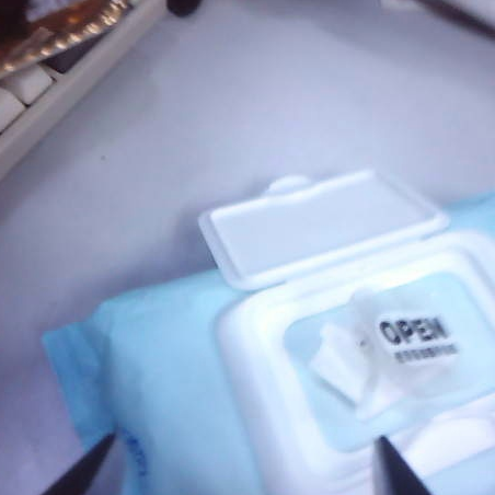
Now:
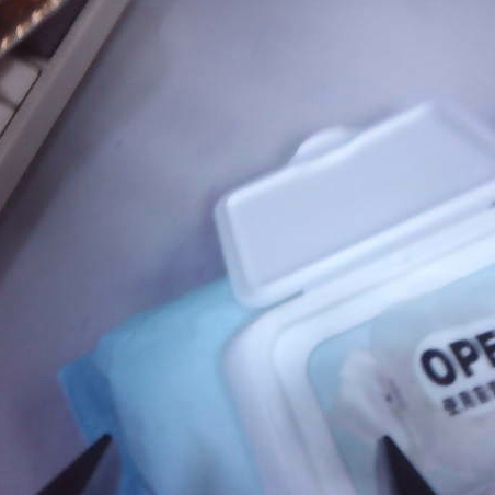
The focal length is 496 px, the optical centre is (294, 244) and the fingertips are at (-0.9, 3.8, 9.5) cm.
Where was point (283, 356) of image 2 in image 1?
[269, 325]
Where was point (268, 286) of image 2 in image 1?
[256, 276]
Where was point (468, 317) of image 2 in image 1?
[406, 306]
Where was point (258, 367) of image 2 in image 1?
[249, 333]
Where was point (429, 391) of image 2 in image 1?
[386, 345]
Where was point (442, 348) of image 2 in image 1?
[392, 323]
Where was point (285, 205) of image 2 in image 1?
[263, 222]
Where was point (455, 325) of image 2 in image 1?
[398, 311]
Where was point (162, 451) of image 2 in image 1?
[157, 397]
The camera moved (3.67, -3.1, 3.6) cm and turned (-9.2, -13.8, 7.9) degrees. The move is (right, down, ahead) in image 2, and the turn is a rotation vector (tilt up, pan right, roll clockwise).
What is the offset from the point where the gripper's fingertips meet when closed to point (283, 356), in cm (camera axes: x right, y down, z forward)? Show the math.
In image 1: (269, 325)
Lens distortion: small
Corrected for the turn = (269, 325) rotated by (9.2, 13.8, -7.9) degrees = (395, 240)
Shift in y = 240 - 356 = -116 px
Pixels from centre = 240 - 244 = -4 px
Depth = (focal length * move down - pixels from centre * move ahead) / shift = (496 * (-3.1) - (-4) * 3.6) / (-116) = (-1537.6 - (-14.4)) / (-116) = -1523.2 / (-116) = 13.1 cm
Right of the camera = (x - centre x) * depth / focal length = (283 - 294) * 13.1 / 496 = -0.3 cm
Down from the camera = (y - centre y) * depth / focal length = (356 - 244) * 13.1 / 496 = 3.0 cm
From the fingertips = (right, down, depth) - fingertips = (-0.3, 3.0, 13.1) - (-0.9, 3.8, 9.5) = (0.6, -0.8, 3.6) cm
Between the fingers? no
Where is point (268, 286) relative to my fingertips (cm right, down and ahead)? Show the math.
In image 1: (256, 276)
Lens distortion: small
Corrected for the turn = (256, 276) rotated by (9.2, 13.8, -7.9) degrees = (375, 193)
Shift in x = 375 - 268 = 107 px
Pixels from centre = 375 - 294 = 81 px
Depth = (focal length * move right - pixels from centre * move ahead) / shift = (496 * 3.67 - 81 * 3.6) / 107 = (1820.32 - 291.6) / 107 = 1528.72 / 107 = 14.3 cm
Right of the camera = (x - centre x) * depth / focal length = (268 - 294) * 14.3 / 496 = -0.7 cm
Down from the camera = (y - centre y) * depth / focal length = (286 - 244) * 14.3 / 496 = 1.2 cm
From the fingertips = (right, down, depth) - fingertips = (-0.7, 1.2, 14.3) - (-0.9, 3.8, 9.5) = (0.2, -2.6, 4.8) cm
Between the fingers? no
